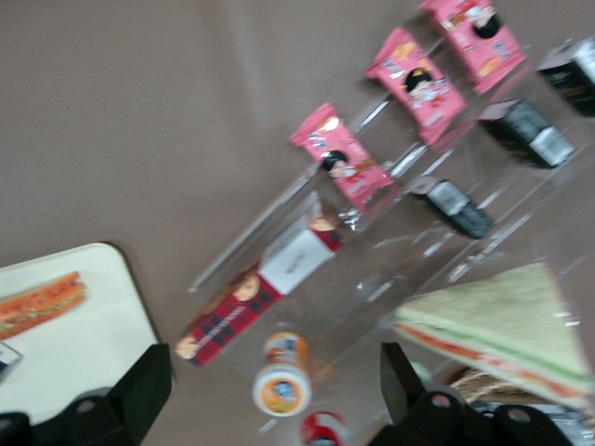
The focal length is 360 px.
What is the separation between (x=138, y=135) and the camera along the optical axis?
0.477 metres

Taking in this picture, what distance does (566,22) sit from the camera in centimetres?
43.3

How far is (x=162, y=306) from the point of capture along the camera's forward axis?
1.737ft

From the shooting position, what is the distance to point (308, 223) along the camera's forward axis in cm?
40.3

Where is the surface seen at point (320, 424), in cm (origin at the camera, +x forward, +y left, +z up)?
(37.3, -2.0, -21.1)

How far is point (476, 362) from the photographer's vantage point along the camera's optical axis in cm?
31.0

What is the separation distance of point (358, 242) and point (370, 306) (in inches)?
3.80

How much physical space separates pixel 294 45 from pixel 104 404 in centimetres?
44.6

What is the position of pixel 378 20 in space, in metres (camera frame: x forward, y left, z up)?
(0.437, -0.095, 0.250)

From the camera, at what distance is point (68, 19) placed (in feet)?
1.472

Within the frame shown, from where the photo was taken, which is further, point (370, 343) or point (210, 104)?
point (370, 343)

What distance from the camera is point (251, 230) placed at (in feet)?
1.631

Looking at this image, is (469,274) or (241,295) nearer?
(241,295)

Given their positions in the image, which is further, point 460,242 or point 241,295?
point 460,242

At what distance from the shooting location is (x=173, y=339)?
541 millimetres

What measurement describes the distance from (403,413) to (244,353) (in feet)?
1.550

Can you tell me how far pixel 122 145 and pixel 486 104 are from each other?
47.4cm

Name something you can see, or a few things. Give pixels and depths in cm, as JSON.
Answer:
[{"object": "tray", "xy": [84, 353], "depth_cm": 54.7}, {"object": "twin wedge", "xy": [502, 321], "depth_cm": 29.6}]
